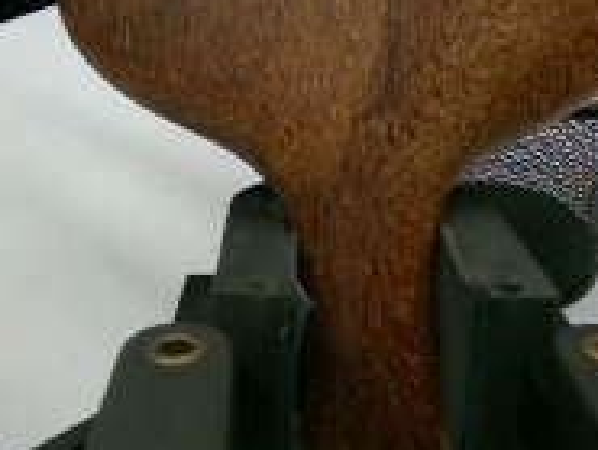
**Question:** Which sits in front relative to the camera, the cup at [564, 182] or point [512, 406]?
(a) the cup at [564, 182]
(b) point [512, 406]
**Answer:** b

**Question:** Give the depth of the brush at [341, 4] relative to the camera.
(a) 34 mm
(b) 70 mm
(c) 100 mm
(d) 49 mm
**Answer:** b

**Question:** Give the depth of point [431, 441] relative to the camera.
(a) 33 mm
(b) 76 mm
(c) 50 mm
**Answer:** b

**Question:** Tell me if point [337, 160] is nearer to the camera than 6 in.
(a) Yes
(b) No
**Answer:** a

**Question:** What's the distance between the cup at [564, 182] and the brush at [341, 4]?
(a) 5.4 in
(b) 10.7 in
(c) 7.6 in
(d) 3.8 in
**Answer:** c

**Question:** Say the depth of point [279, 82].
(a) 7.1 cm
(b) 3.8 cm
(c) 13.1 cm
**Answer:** a

